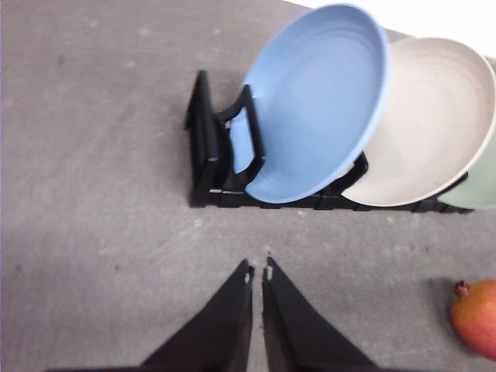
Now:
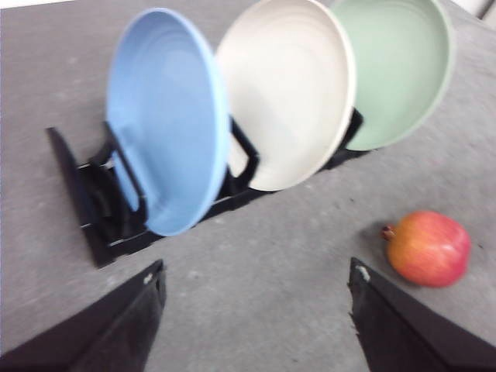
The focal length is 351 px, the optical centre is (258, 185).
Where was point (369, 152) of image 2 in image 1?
[454, 211]
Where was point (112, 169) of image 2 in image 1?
[229, 130]
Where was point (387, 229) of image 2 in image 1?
[462, 285]
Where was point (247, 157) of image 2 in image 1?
[353, 165]
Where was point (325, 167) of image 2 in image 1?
[410, 208]
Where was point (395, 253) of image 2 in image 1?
[464, 309]
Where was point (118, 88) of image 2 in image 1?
[265, 63]
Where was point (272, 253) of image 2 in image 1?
[342, 263]
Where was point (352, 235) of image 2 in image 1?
[419, 280]
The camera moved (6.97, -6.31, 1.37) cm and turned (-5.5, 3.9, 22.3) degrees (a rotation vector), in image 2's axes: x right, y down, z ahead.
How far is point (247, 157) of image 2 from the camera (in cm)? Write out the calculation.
Same point in image 1: (353, 165)
Lens distortion: small
With the camera's turn undone = (353, 165) rotated by (5.5, -3.9, -22.3) degrees = (308, 102)
Disparity in x = 308 - 247 = 61 px
Pixels from centre = 308 - 258 = 50 px
Depth = (focal length * move right - pixels from centre * move ahead) / disparity = (351 * 6.97 - 50 * 1.37) / 61 = (2446.47 - 68.5) / 61 = 2377.97 / 61 = 39.0 cm
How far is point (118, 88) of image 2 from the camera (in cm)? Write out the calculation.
Same point in image 1: (265, 63)
Lens distortion: small
With the camera's turn undone = (265, 63) rotated by (5.5, -3.9, -22.3) degrees = (186, 35)
Disparity in x = 186 - 118 = 68 px
Pixels from centre = 186 - 258 = -72 px
Depth = (focal length * move right - pixels from centre * move ahead) / disparity = (351 * 6.97 - (-72) * 1.37) / 68 = (2446.47 - (-98.64)) / 68 = 2545.11 / 68 = 37.4 cm
